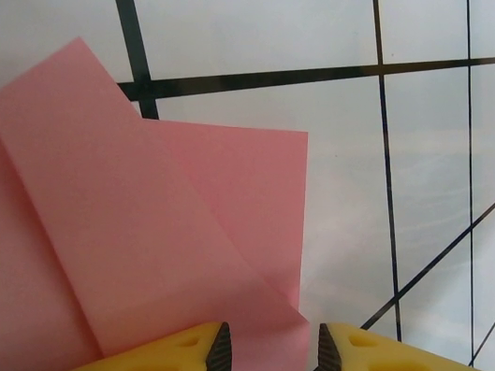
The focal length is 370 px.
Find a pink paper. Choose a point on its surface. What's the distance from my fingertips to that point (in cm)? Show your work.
Where the fingertips would meet: pixel (274, 338), depth ≈ 9.4 cm
Pink paper: pixel (152, 267), depth ≈ 8.0 cm
Ahead = object depth - fingertip depth = 8.0 - 9.4 = -1.4 cm
Right of the fingertips ≈ -2.7 cm
Down from the fingertips ≈ -2.0 cm
Distance = √(ahead² + right² + down²) = √((-1.4)² + (-2.7)² + (-2.0)²) = 3.6 cm
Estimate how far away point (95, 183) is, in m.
0.072
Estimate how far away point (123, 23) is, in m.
0.075
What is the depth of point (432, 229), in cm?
19.1
